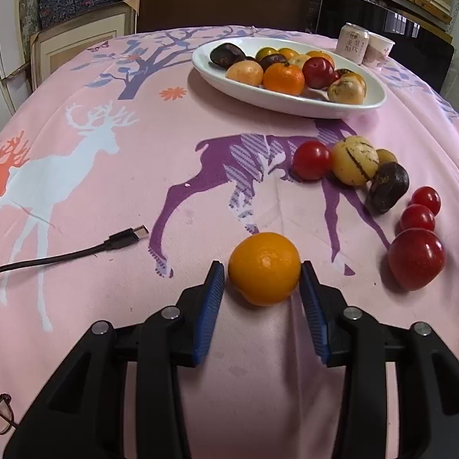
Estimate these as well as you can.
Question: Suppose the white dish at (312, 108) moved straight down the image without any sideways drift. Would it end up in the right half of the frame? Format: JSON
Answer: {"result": "yes"}

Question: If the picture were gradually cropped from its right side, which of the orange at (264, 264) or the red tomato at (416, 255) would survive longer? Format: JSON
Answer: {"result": "the orange"}

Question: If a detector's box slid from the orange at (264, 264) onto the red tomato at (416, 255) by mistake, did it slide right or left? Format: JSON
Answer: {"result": "right"}

